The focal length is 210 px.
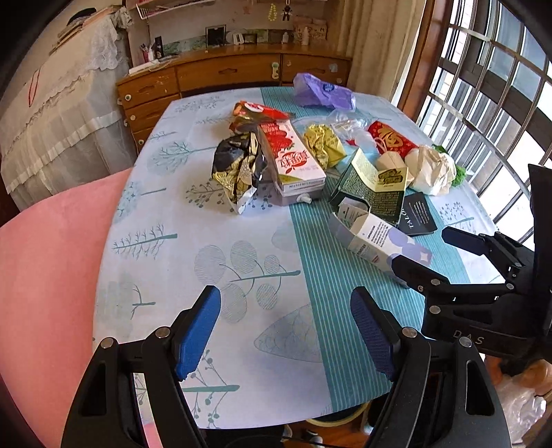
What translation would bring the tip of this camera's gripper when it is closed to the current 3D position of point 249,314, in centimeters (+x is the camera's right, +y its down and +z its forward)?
(-3.2, 3.7, 5.3)

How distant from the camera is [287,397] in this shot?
14.4cm

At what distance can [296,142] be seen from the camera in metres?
0.259

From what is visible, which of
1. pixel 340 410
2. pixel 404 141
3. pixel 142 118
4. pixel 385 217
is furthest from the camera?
pixel 142 118

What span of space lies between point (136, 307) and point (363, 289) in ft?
0.700

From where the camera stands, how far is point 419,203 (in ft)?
0.831

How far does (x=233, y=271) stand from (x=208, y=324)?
0.355 feet

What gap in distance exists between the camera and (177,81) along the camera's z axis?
72.1 cm

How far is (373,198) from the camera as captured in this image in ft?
0.793

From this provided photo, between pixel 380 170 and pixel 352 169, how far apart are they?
79 millimetres

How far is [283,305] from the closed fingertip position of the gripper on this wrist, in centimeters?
6.7

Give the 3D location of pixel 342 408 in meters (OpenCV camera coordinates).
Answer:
(0.052, 0.154, 0.138)

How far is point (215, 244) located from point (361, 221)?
155mm

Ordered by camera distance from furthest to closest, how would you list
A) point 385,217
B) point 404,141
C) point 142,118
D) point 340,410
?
point 142,118 > point 404,141 > point 385,217 > point 340,410

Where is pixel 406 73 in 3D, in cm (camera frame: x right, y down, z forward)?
(48.1, -64.3, 54.5)

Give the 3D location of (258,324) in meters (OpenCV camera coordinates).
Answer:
(-0.023, 0.080, 0.179)

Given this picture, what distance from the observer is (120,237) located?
0.711 ft

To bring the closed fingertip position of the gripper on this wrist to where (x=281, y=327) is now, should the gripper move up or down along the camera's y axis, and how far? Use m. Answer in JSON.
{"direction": "down", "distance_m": 0.047}

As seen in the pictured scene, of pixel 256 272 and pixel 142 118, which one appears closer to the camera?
pixel 256 272

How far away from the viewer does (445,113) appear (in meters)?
0.593

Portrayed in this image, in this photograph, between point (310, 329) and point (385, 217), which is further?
point (385, 217)

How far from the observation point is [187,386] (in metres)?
0.140

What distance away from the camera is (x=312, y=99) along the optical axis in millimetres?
391

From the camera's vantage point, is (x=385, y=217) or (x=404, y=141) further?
(x=404, y=141)

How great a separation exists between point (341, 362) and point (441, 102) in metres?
1.007

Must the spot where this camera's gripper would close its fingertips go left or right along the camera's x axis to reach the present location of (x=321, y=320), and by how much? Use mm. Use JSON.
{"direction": "right", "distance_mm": 35}

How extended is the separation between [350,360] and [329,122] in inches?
14.29
